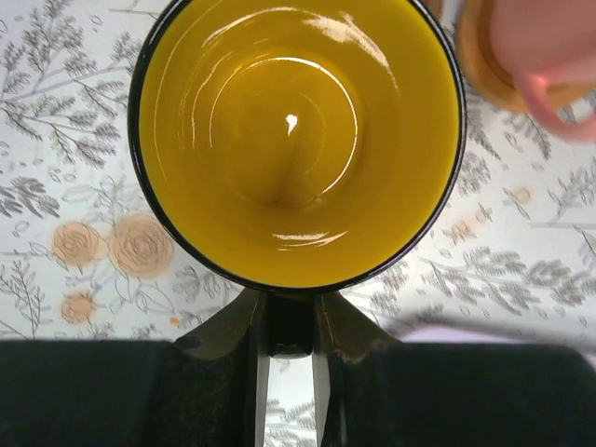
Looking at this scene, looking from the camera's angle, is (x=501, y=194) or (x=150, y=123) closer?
(x=150, y=123)

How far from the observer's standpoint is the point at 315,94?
0.12m

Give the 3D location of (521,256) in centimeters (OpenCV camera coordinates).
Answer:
(13.3, 1.7, 21.6)

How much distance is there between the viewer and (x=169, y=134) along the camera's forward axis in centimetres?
9.9

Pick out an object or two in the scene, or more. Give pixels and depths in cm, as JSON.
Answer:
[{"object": "yellow cup", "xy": [298, 140], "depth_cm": 12.1}]

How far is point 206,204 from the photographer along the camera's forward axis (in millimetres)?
108

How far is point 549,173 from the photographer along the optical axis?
8.40 inches

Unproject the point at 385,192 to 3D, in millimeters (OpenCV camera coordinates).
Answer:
(26, -11, 112)

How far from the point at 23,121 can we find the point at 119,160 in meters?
0.06

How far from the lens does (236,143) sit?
12.0cm

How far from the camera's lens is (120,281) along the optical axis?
218 millimetres

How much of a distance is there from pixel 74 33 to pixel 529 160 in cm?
27.9

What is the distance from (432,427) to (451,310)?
208 mm

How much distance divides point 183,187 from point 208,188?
0.01 m

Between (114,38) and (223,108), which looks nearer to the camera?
(223,108)

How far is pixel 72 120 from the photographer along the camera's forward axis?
8.41 inches

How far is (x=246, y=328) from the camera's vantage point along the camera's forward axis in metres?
0.08
